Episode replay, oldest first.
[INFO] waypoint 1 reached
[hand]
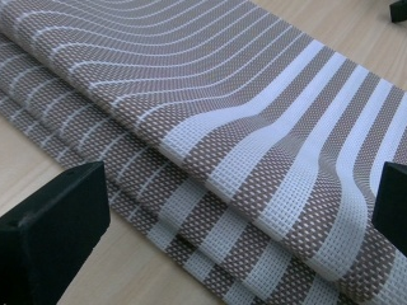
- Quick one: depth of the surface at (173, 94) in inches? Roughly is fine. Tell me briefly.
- 6 in from the camera.
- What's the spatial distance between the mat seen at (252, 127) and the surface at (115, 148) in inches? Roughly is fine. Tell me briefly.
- Best guess: 3 in.
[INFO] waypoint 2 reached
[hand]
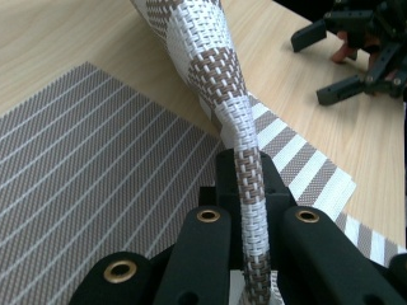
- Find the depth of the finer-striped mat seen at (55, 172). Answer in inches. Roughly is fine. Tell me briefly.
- Around 7 in.
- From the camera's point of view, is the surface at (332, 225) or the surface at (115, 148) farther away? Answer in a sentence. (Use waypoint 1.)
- The surface at (115, 148) is farther.
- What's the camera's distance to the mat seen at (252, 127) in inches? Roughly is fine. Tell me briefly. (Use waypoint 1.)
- Close to 5 in.
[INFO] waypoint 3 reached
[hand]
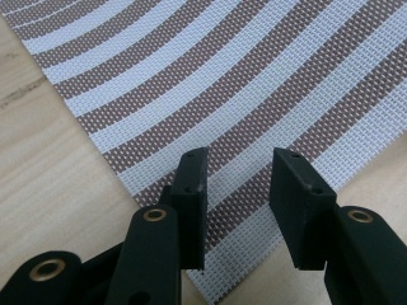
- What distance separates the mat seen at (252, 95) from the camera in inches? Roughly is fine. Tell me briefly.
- Looks like 5 in.
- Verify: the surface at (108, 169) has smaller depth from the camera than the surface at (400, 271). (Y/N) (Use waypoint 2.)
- N
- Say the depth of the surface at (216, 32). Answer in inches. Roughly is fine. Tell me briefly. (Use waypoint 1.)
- Looks like 9 in.
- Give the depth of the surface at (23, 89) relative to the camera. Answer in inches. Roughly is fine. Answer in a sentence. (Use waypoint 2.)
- I'd estimate 8 in.
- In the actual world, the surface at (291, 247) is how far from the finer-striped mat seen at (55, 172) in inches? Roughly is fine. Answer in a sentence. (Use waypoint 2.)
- They're about 6 in apart.
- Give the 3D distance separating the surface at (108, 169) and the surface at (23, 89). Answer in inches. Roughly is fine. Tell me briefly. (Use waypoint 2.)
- Just about 4 in.
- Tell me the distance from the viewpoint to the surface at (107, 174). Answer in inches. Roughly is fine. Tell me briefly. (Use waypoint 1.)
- 5 in.
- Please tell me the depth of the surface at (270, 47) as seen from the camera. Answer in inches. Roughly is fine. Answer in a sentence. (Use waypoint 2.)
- It's about 13 in away.
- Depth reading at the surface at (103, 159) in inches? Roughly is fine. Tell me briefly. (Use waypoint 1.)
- About 5 in.
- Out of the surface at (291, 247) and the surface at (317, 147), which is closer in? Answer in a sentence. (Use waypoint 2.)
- The surface at (291, 247) is the nearer one.
